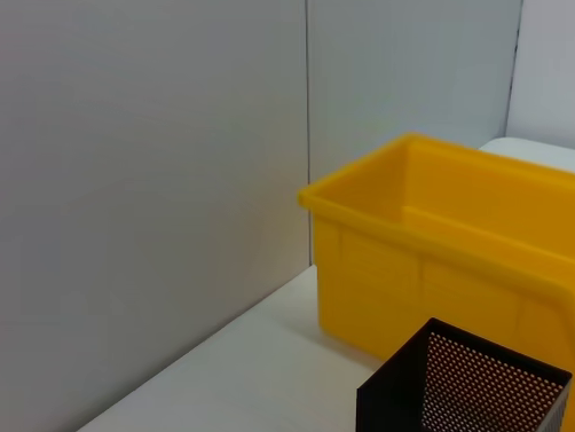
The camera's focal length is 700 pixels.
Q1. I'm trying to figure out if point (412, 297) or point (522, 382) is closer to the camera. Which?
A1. point (522, 382)

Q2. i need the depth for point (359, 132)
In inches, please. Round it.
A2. 24

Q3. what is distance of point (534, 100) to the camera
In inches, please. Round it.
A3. 34

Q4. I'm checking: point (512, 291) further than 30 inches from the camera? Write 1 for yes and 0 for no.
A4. 0

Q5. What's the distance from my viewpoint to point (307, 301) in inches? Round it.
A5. 22

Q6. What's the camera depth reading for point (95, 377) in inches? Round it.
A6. 18

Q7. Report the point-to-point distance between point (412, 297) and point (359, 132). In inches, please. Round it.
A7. 8

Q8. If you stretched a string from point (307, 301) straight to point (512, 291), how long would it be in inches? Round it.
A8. 8

